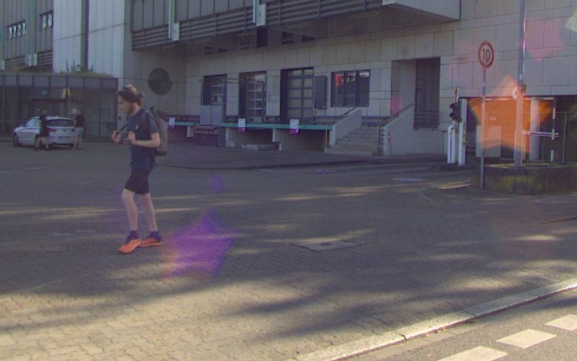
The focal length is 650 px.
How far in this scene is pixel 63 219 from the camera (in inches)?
353

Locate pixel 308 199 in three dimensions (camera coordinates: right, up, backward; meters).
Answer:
(0.37, -0.31, -11.70)

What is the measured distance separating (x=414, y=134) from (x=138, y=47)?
21.2 m

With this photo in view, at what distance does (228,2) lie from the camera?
30663 mm

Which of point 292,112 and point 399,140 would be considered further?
point 292,112

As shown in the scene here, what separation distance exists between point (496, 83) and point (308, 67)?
1137 cm

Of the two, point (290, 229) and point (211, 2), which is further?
point (211, 2)

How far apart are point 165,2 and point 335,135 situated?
594 inches

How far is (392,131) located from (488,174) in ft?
32.4

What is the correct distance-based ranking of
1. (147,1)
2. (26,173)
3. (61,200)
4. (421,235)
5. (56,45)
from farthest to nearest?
(56,45)
(147,1)
(26,173)
(61,200)
(421,235)

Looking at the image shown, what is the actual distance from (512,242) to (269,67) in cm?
2720

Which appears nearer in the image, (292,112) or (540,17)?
(540,17)

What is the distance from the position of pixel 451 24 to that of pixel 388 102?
4410 millimetres

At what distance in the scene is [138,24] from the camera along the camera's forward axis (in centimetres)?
3811

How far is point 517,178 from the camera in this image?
13780mm

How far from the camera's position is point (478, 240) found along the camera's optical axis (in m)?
8.54

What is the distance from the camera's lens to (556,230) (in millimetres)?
9497

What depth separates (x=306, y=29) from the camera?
98.9 ft

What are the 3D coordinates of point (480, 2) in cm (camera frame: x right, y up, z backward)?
(737, 654, -2423)

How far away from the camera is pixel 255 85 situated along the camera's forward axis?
120 feet

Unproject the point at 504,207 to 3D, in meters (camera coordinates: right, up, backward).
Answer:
(3.78, -0.45, -11.25)

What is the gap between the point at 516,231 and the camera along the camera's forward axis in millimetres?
9296

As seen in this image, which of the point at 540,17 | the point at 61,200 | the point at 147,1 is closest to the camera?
the point at 61,200
